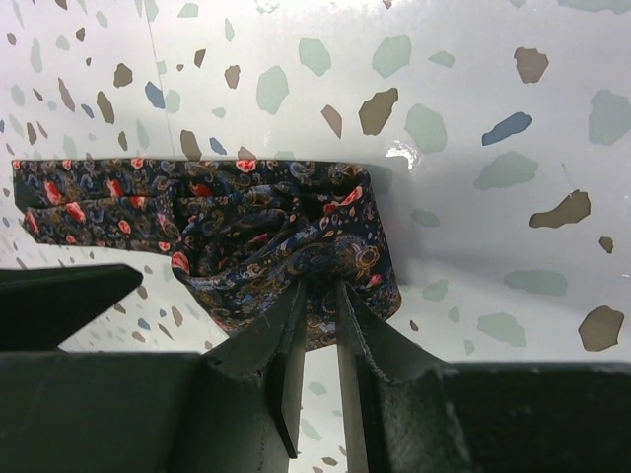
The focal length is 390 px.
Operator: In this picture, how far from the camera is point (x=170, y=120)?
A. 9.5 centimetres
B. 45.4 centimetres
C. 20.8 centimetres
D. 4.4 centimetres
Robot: C. 20.8 centimetres
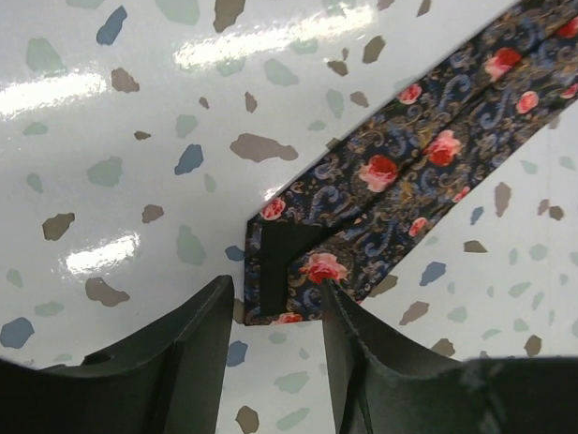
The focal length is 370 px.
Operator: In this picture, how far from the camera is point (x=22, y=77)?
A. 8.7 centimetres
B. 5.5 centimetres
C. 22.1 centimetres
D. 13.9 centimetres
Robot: D. 13.9 centimetres
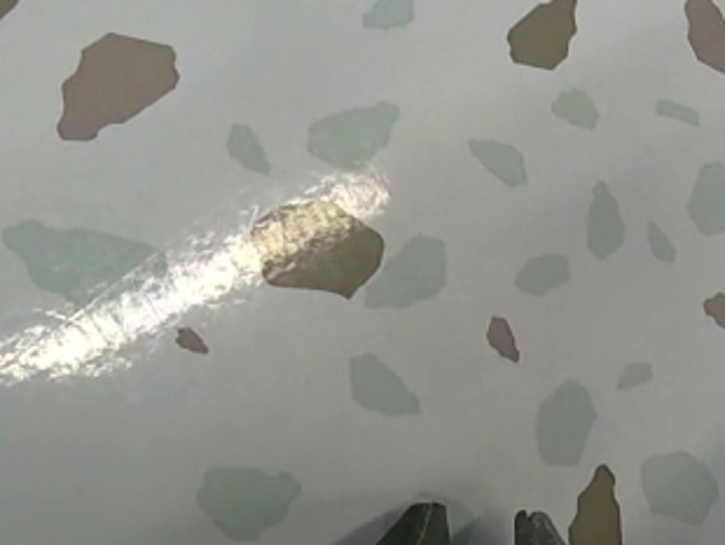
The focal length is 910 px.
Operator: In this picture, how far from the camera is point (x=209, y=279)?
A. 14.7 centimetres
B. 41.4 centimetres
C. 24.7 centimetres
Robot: A. 14.7 centimetres
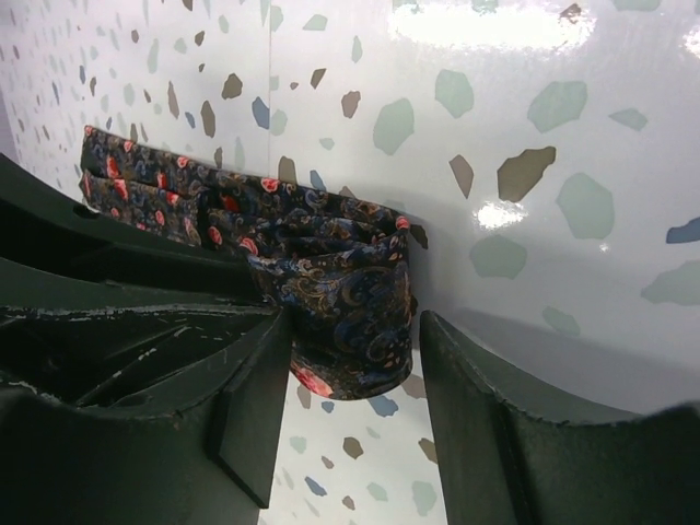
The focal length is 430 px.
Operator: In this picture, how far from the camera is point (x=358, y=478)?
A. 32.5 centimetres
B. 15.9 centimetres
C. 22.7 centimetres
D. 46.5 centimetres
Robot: C. 22.7 centimetres
